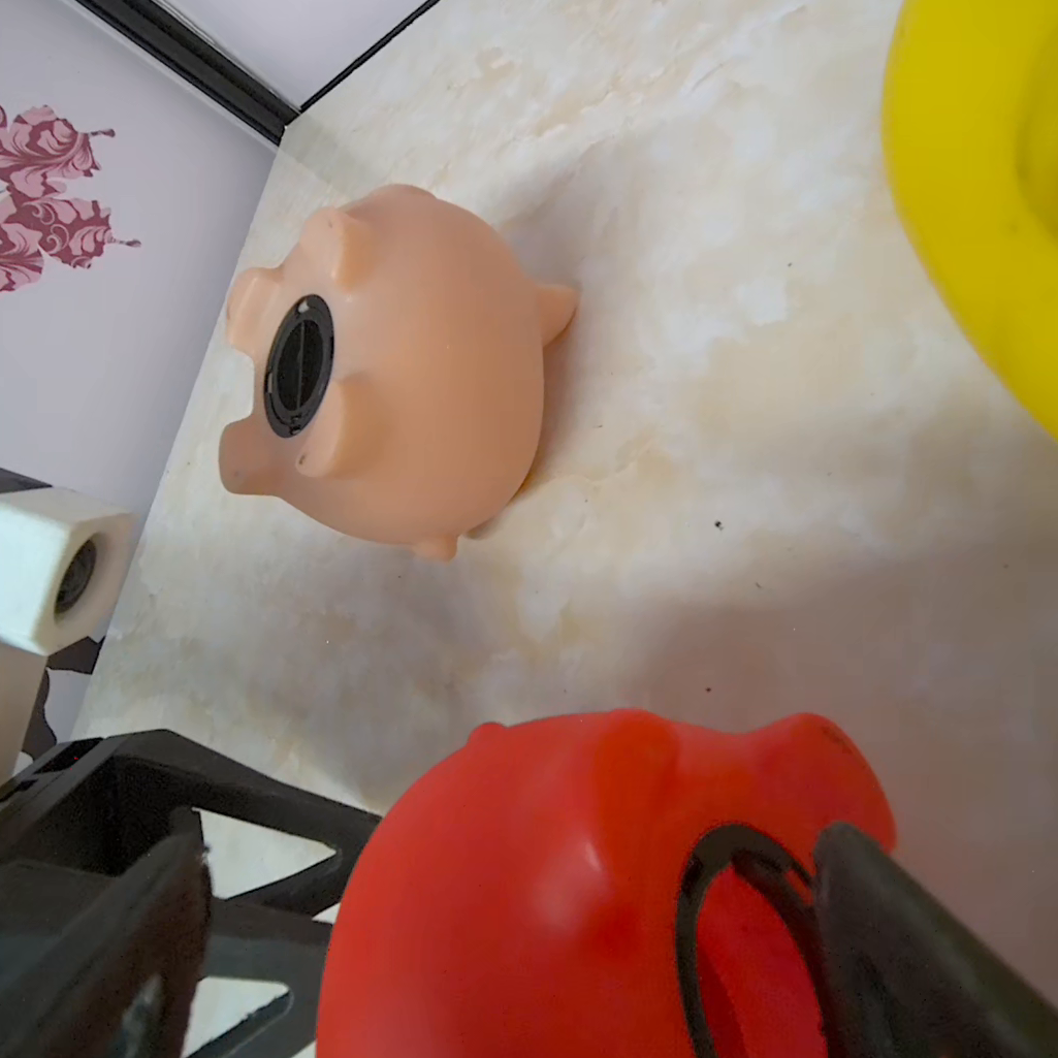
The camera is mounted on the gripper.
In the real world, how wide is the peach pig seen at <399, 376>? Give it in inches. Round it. 5 in.
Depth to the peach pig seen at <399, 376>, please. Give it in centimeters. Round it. 20 cm.
